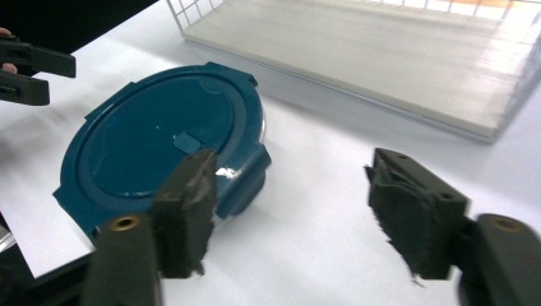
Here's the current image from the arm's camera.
Pick the farther one: the surface at (417, 170) or the surface at (442, 106).

The surface at (442, 106)

Can you tell how far the surface at (480, 101) is from the camera?

8.9 inches

How far off is the surface at (480, 101) from the surface at (442, 106)?

1.2 inches

If I'm looking through this camera, how far away is the surface at (442, 162)?

8.5 inches

How far does the surface at (365, 259) lie from the point of view of this shot?

7.2 inches

Pick the nearer of the surface at (540, 151) and the surface at (414, 180).

The surface at (414, 180)

